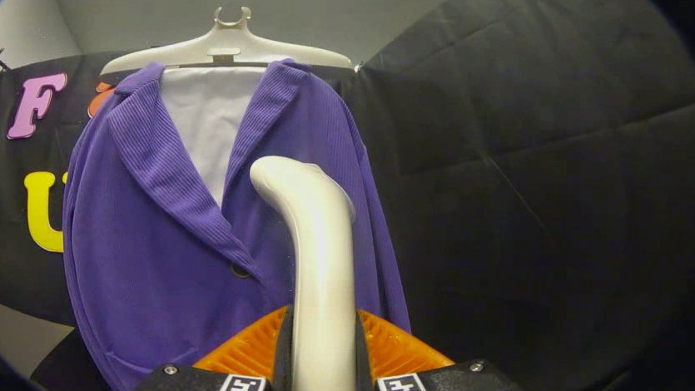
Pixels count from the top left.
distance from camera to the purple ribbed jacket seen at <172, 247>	21.1 centimetres
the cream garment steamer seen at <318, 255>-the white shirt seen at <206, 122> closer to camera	the cream garment steamer
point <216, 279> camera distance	22.0 centimetres
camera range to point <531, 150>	49.1 centimetres
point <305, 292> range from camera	11.9 centimetres
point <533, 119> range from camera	47.7 centimetres
